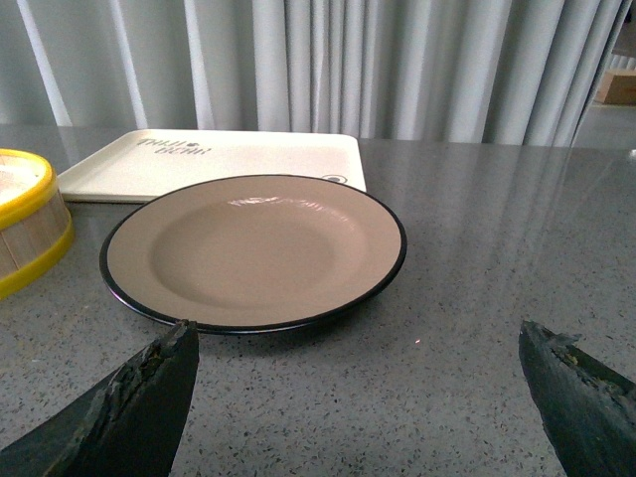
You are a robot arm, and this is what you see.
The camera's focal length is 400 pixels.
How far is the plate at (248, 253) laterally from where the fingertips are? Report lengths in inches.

Left: 2.7in.

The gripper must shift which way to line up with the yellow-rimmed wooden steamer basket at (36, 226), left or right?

Left.

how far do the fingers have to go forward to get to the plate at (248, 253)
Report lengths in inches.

Roughly 8.6in.

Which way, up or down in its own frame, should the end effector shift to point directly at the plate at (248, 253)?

Down.

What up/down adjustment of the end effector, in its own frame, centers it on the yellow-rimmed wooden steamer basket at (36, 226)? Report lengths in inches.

Down: 3.2in.

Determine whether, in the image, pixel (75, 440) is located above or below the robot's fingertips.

Below.

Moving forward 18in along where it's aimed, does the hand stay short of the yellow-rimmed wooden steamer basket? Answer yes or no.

No.

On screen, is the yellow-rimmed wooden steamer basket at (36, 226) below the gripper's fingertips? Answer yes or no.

No.

